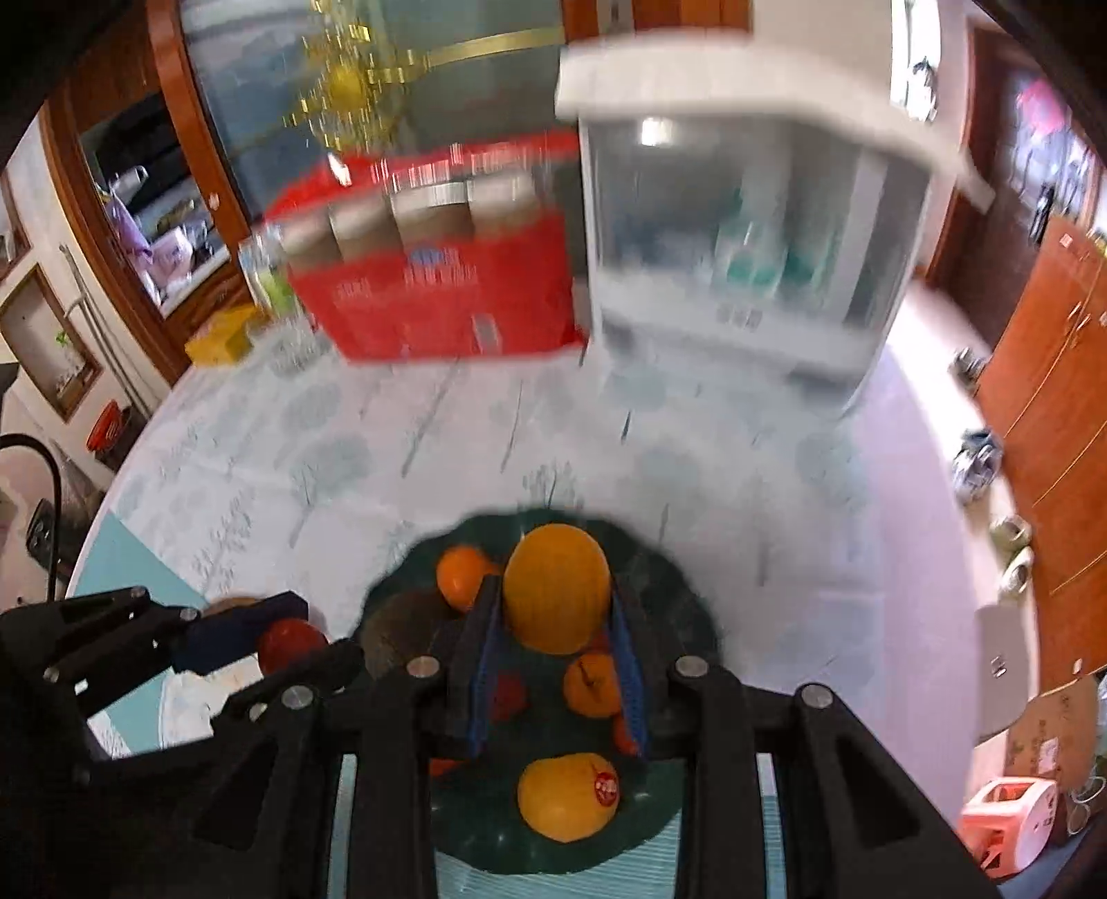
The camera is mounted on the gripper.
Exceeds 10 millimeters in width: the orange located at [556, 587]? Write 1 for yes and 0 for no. 1
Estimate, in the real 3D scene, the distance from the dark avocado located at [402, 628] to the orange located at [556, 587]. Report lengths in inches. 5.9
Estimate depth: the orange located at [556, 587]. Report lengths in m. 0.105
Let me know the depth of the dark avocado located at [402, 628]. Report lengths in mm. 215
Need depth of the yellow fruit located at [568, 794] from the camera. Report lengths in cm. 16.2
